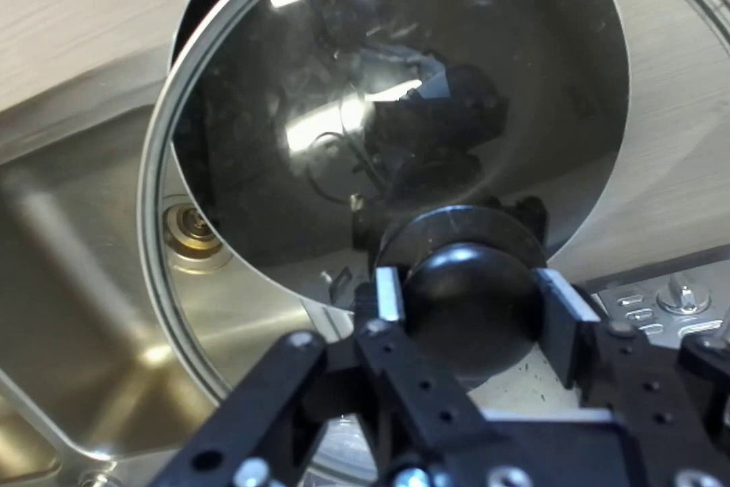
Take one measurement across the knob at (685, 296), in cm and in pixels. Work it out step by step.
True span: about 2.4 cm
Edge pixels: (675, 313), (694, 282)
Apparent span = sqrt((694 - 675)^2 + (313 - 282)^2) = 36 px
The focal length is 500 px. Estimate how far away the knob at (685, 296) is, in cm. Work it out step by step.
Depth = focal length * true span / apparent span = 500 * 2.4 / 36 = 33.3 cm
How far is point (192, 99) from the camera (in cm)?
19.6
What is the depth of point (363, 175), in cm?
20.1
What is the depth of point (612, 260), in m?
0.426
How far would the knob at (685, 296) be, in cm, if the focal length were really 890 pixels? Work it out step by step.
Depth = focal length * true span / apparent span = 890 * 2.4 / 36 = 59.3 cm
